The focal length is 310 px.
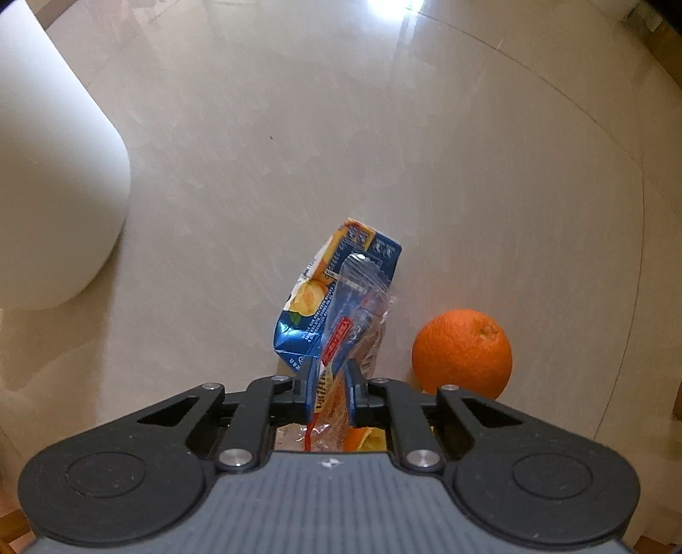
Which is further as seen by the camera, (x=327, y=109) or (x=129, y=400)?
(x=327, y=109)

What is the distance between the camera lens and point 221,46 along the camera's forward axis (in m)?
0.268

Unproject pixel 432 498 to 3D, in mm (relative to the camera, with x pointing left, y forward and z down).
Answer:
(-18, 44, 37)

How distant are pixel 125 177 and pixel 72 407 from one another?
0.220 m

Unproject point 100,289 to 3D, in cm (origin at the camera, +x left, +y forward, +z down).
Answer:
(20.1, 22.4, 0.4)

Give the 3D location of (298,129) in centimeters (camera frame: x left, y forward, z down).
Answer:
(2.8, 25.0, -13.5)

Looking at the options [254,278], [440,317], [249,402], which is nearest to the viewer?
[249,402]

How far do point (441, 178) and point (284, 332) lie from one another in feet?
0.590

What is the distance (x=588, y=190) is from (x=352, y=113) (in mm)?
273

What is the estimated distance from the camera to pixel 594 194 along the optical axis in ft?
0.838

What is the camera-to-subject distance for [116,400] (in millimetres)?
211

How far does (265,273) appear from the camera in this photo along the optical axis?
23.0 centimetres

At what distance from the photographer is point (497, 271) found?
0.776ft

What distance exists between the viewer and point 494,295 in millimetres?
233

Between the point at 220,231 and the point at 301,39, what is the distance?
0.783 ft

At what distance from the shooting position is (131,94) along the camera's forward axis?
25.6cm

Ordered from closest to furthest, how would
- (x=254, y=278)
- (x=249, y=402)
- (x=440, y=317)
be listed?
(x=249, y=402) → (x=440, y=317) → (x=254, y=278)

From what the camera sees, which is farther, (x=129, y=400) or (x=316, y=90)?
(x=316, y=90)

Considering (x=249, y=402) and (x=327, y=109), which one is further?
(x=327, y=109)

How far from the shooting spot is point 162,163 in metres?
0.243

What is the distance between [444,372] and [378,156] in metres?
0.178

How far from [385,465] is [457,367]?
5.22 inches

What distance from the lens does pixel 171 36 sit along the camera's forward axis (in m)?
0.276
